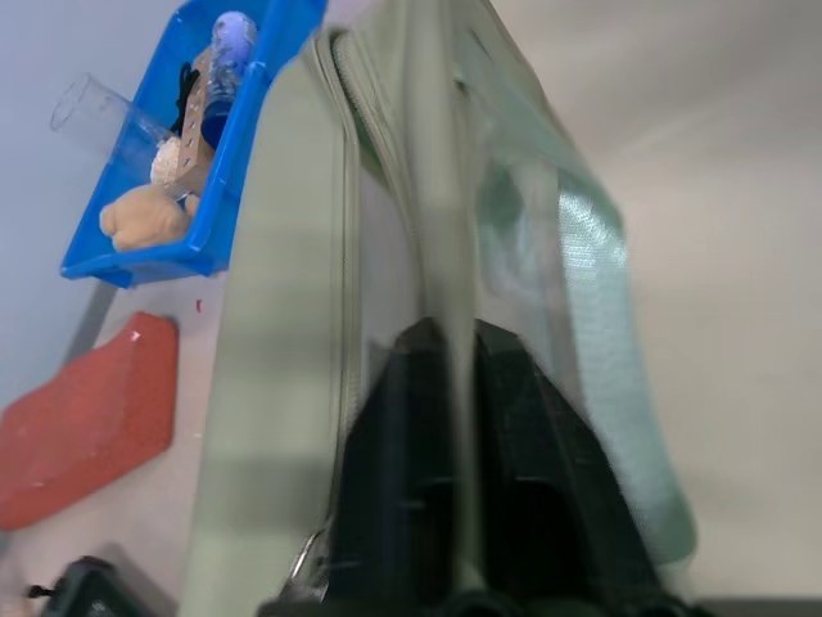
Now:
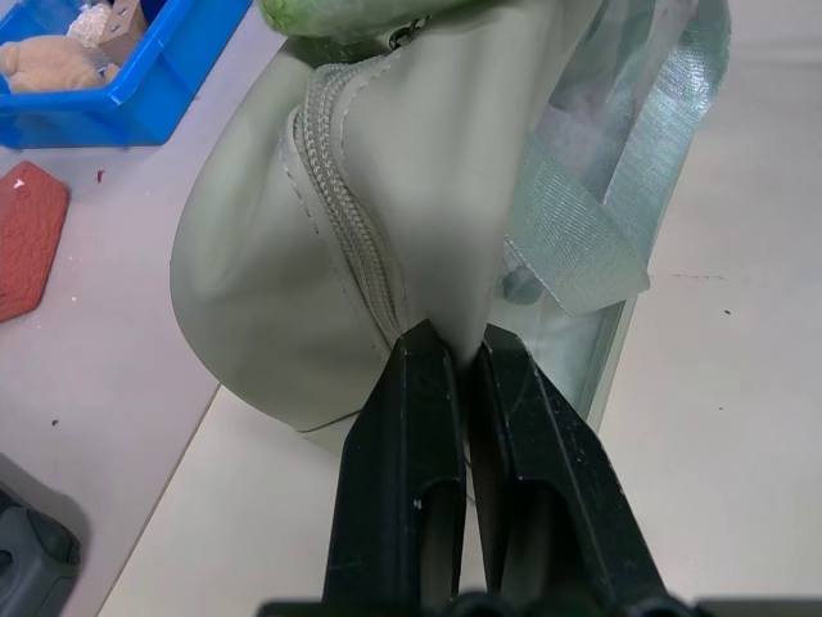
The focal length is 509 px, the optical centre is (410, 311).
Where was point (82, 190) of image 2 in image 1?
[187, 322]
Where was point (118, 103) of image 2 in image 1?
[198, 250]
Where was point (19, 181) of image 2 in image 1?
[136, 334]
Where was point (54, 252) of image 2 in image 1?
[175, 388]
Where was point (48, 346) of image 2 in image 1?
[185, 485]
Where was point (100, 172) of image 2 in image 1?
[198, 302]
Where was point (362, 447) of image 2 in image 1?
on the gripper
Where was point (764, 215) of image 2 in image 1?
out of view
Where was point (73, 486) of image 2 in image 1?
out of view
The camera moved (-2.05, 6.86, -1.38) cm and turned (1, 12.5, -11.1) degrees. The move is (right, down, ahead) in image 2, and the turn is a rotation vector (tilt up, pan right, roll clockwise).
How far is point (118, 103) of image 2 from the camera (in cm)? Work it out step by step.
Match in image 1: (198, 250)
Lens distortion: small
Corrected for the turn = (198, 250) rotated by (-1, -12.5, 11.1) degrees = (72, 196)
Shift in y = 196 − 103 = 93 px
Pixels from centre = 196 − 311 = -115 px
Depth = (focal length × move down − pixels from centre × move ahead) / shift = (509 × 6.86 − (-115) × (-1.38)) / 93 = (3491.74 − 158.7) / 93 = 3333.04 / 93 = 35.8 cm
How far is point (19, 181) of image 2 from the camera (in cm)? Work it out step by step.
Match in image 1: (136, 334)
Lens distortion: small
Corrected for the turn = (136, 334) rotated by (-1, -12.5, 11.1) degrees = (-29, 274)
Shift in y = 274 − 181 = 93 px
Pixels from centre = 274 − 311 = -37 px
Depth = (focal length × move down − pixels from centre × move ahead) / shift = (509 × 6.86 − (-37) × (-1.38)) / 93 = (3491.74 − 51.06) / 93 = 3440.68 / 93 = 37.0 cm
